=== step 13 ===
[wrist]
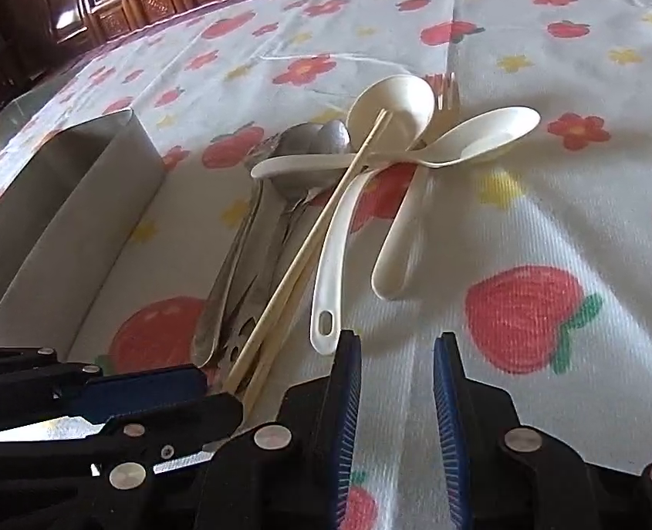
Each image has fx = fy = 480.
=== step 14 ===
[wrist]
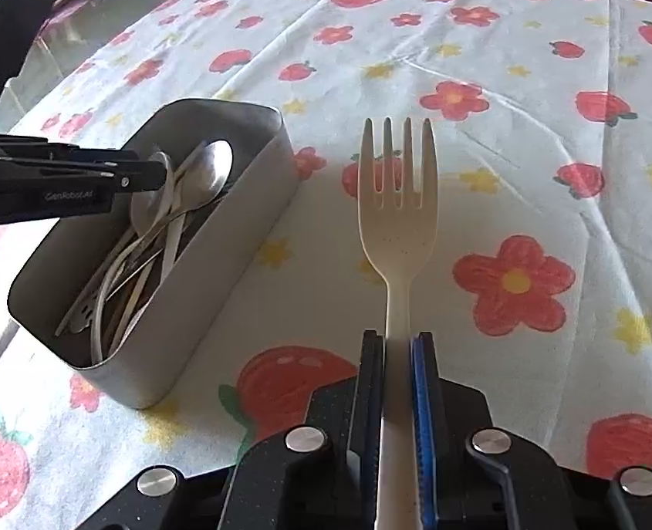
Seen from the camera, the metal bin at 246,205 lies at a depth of 0.28 m.
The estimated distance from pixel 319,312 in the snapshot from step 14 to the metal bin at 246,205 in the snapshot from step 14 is 0.08 m.
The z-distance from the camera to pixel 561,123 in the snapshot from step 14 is 0.32 m.
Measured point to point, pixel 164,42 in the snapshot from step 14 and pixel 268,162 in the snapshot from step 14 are 0.41 m apart.
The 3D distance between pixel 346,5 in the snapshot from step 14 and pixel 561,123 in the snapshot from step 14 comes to 0.33 m.
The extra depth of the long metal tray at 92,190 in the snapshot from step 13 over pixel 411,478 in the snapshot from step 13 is 0.12 m.
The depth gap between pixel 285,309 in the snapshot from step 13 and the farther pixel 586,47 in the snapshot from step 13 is 0.07 m.
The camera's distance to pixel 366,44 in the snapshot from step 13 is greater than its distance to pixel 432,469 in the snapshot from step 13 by 0.24 m.
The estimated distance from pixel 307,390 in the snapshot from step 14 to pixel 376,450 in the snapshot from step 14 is 0.16 m.
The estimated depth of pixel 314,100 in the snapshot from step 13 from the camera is 0.34 m.
